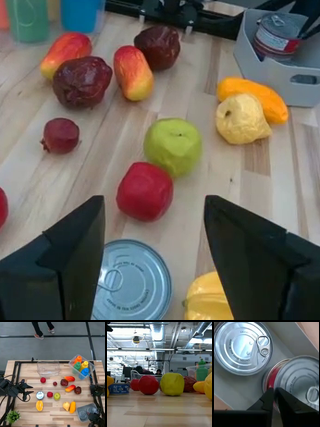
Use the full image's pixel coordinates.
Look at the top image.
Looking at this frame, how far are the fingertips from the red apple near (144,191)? 0.214 m.
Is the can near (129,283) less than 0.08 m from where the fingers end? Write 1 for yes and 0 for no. 0
